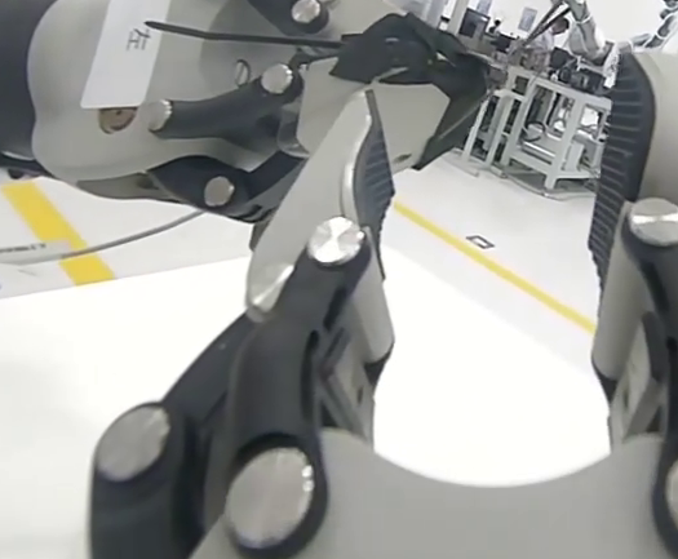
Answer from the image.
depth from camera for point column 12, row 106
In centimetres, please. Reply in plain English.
Looking through the camera, point column 12, row 106 is about 18.4 cm away.

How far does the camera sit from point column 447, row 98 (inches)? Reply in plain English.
Point column 447, row 98 appears at a camera distance of 5.7 in.

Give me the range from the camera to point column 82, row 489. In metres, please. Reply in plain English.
Seen from the camera, point column 82, row 489 lies at a depth of 0.408 m.

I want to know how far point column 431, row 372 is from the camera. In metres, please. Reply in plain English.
Seen from the camera, point column 431, row 372 lies at a depth of 0.578 m.

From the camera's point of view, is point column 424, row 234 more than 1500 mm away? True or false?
True.

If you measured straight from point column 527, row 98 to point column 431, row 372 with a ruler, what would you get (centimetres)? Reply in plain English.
Between point column 527, row 98 and point column 431, row 372, the distance is 379.0 cm.

